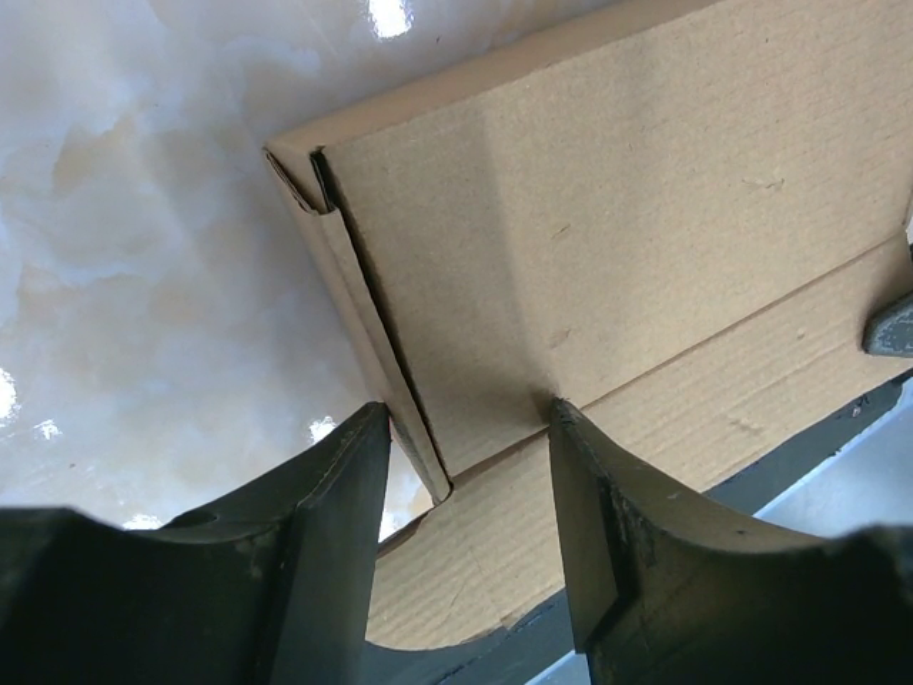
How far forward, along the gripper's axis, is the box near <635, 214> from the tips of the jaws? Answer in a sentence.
The approach depth from the fingertips to the box near <635, 214> is about 26 mm.
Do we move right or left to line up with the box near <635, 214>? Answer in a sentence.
From the hand's current position, the box near <635, 214> is to the right.
